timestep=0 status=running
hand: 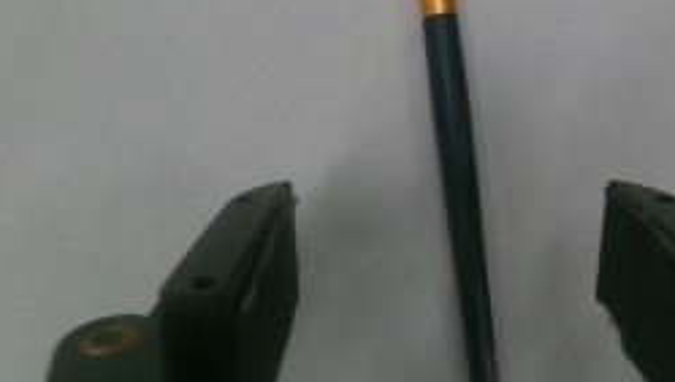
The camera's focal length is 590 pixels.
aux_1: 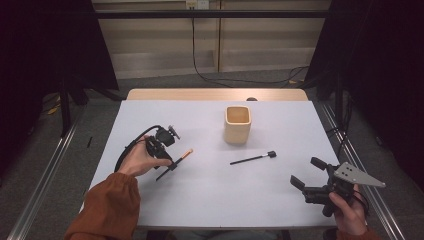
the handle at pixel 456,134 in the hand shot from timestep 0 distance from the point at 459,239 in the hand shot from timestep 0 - 1 in
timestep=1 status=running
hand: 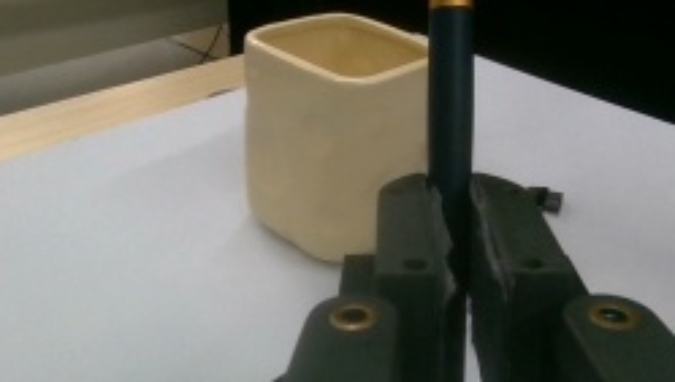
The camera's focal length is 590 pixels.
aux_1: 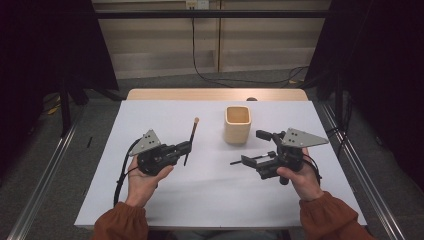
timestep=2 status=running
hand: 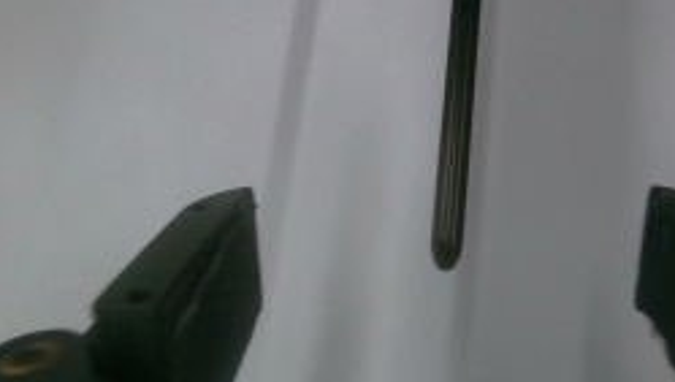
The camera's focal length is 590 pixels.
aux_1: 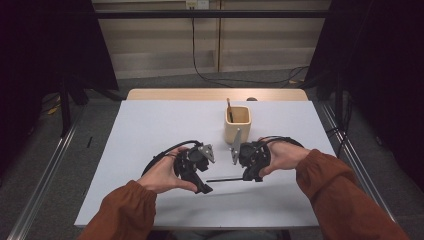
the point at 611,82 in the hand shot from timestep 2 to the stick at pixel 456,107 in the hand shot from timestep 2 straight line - 2 in
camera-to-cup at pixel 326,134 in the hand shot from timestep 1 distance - 11 in
